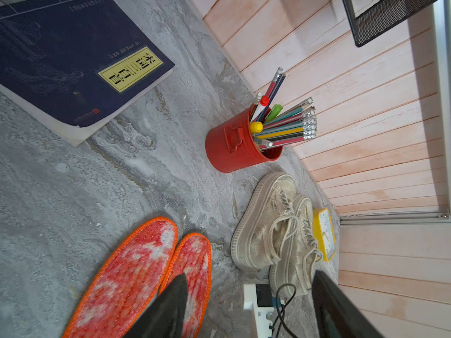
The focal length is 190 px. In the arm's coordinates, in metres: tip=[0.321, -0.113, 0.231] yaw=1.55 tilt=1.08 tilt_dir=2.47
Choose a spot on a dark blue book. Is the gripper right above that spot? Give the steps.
Dark blue book: pixel (73, 61)
Spot straight below the gripper: (121, 256)
Offset right in the picture ≈ -0.088 m
Offset up in the picture ≈ 0.204 m
Picture right, in the arm's axes = (cos(yaw), sin(yaw)) = (cos(1.55), sin(1.55)) = (0.021, 1.000)
Picture up, in the arm's axes = (-sin(yaw), cos(yaw)) = (-1.000, 0.021)
Move = offset right × picture right + offset up × picture up = -0.088 × (0.021, 1.000) + 0.204 × (-1.000, 0.021) = (-0.206, -0.084) m
New position = tip + move = (0.321, -0.113) + (-0.206, -0.084) = (0.115, -0.197) m
Distance to move = √((-0.206)² + (-0.084)²) = 0.222 m
Lined up (within 0.02 m)? 0.222 ≥ 0.02, so no
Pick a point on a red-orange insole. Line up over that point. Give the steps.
Red-orange insole: pixel (126, 283)
Spot straight below the gripper: (121, 256)
Offset right in the picture ≈ 0.011 m
Offset up in the picture ≈ -0.029 m
Picture right, in the arm's axes = (cos(yaw), sin(yaw)) = (cos(1.55), sin(1.55)) = (0.021, 1.000)
Picture up, in the arm's axes = (-sin(yaw), cos(yaw)) = (-1.000, 0.021)
Move = offset right × picture right + offset up × picture up = 0.011 × (0.021, 1.000) + (-0.029) × (-1.000, 0.021) = (0.029, 0.010) m
New position = tip + move = (0.321, -0.113) + (0.029, 0.010) = (0.350, -0.103) m
Distance to move = √(0.029² + 0.010²) = 0.031 m
Lined up before the move (within 0.02 m)? 0.031 ≥ 0.02, so no
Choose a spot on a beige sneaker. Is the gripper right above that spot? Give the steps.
Beige sneaker: pixel (267, 224)
Spot straight below the gripper: (121, 256)
Offset right in the picture ≈ 0.226 m
Offset up in the picture ≈ 0.042 m
Picture right, in the arm's axes = (cos(yaw), sin(yaw)) = (cos(1.55), sin(1.55)) = (0.021, 1.000)
Picture up, in the arm's axes = (-sin(yaw), cos(yaw)) = (-1.000, 0.021)
Move = offset right × picture right + offset up × picture up = 0.226 × (0.021, 1.000) + 0.042 × (-1.000, 0.021) = (-0.037, 0.227) m
New position = tip + move = (0.321, -0.113) + (-0.037, 0.227) = (0.284, 0.114) m
Distance to move = √((-0.037)² + 0.227²) = 0.230 m
Lined up (within 0.02 m)? 0.230 ≥ 0.02, so no
